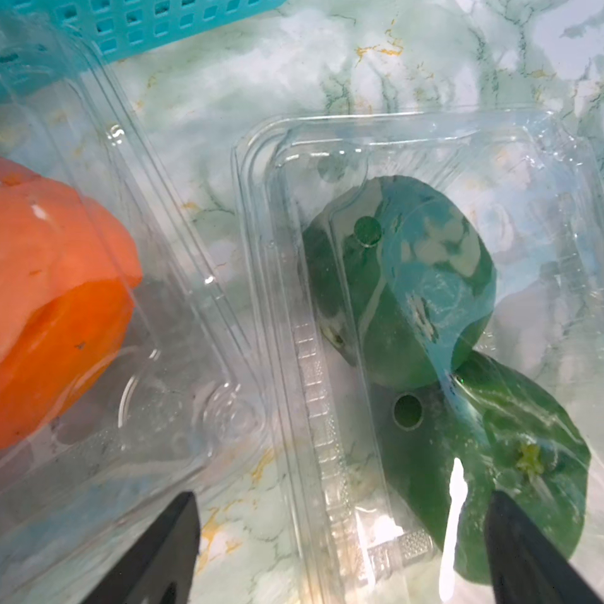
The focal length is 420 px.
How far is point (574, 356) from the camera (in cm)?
22.3
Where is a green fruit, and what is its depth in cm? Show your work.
Position in the image: (488, 419)
Endpoints: (401, 496), (579, 434)
Size in the image = sqrt((579 - 401)^2 + (496 - 434)^2) = 188 px
True size ≈ 7.0 cm
Depth = focal length * true size / size in the image = 420 * 7.0 / 188 = 15.6 cm
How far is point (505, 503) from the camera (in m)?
0.09
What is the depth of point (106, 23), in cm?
15.0
